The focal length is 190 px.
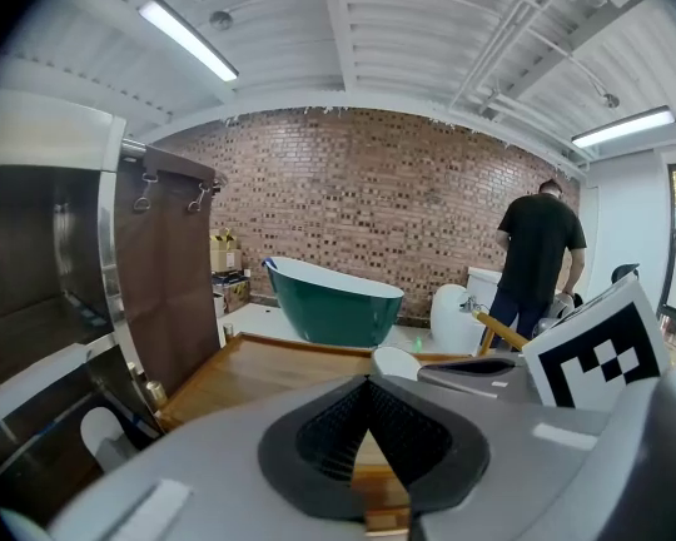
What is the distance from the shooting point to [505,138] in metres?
1.505

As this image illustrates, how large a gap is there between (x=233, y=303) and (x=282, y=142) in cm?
194.3

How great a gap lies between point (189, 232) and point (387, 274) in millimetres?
1920

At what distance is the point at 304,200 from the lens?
2.075 meters

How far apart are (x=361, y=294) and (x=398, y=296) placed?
437 millimetres

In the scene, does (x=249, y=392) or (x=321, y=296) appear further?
(x=321, y=296)

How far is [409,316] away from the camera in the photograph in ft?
6.910

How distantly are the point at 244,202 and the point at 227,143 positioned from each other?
0.899 m

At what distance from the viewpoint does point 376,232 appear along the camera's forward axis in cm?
201.0

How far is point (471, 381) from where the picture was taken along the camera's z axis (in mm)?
109

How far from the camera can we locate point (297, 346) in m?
0.449

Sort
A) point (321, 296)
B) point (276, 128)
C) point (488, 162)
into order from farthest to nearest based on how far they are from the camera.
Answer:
1. point (276, 128)
2. point (488, 162)
3. point (321, 296)

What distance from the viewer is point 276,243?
220.4 cm

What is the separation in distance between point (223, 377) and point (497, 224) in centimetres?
265.5

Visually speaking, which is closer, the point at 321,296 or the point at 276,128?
the point at 321,296

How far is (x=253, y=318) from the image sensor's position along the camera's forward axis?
195.4cm

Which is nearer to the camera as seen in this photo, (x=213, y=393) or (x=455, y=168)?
(x=213, y=393)

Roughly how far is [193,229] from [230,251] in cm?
190.6

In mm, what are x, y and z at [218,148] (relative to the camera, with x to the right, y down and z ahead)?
(-1624, -1637, 2139)

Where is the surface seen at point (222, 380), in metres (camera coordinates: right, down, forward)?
(-0.231, 0.206, 0.308)

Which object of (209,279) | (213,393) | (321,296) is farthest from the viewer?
(321,296)

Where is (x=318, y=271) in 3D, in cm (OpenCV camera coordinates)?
(-20.2, 0.5, 195.8)

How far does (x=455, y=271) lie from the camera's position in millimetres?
1939
